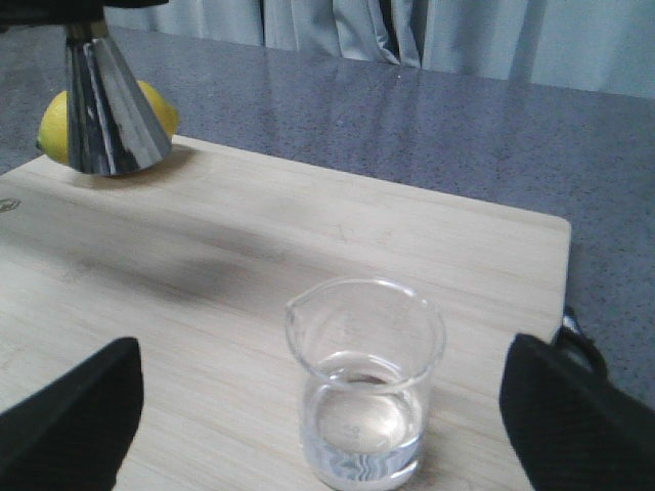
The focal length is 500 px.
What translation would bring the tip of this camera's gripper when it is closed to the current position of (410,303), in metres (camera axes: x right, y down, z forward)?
(0.027, -0.008, 0.055)

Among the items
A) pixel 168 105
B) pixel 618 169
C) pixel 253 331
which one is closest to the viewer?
pixel 253 331

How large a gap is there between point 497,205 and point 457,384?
0.515 feet

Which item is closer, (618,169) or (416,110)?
(618,169)

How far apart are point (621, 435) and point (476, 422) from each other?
0.414 feet

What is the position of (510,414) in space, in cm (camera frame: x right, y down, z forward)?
(4.1, 4.2, 11.7)

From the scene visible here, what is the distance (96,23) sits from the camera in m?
0.251

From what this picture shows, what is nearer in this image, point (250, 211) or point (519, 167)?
point (250, 211)

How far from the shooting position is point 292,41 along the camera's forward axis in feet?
2.282

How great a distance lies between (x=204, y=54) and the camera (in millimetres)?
680

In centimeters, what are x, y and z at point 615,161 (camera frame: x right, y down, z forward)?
(24.1, -6.2, 42.9)

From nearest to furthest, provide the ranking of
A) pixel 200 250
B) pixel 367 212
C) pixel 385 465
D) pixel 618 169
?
pixel 385 465, pixel 200 250, pixel 367 212, pixel 618 169

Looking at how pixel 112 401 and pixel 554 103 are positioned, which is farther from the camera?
pixel 554 103

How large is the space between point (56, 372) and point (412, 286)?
6.68 inches

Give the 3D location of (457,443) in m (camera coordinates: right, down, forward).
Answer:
(0.047, 0.078, 0.189)

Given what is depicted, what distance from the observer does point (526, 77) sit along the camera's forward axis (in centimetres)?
61.6

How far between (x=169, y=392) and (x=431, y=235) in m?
0.172

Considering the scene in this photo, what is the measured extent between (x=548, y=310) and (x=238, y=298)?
0.155 meters

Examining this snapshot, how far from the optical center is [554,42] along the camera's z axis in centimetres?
58.4

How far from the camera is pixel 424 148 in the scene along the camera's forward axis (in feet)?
1.463

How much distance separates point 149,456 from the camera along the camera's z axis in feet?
0.597

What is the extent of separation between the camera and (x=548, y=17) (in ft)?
1.898

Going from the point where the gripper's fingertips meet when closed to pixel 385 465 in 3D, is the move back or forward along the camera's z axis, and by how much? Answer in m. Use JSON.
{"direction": "forward", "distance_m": 0.053}

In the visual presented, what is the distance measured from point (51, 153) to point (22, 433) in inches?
11.87

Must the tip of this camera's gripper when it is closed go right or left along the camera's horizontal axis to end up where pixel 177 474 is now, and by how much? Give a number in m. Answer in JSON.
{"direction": "left", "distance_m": 0.054}

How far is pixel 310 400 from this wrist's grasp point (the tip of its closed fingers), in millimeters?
57

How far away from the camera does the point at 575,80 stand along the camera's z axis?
1.919 feet
